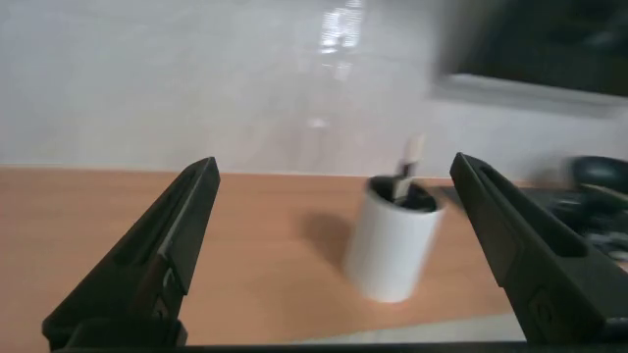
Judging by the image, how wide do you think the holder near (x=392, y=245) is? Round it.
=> I'd estimate 14 centimeters.
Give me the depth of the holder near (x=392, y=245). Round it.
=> It's roughly 56 centimeters from the lens.
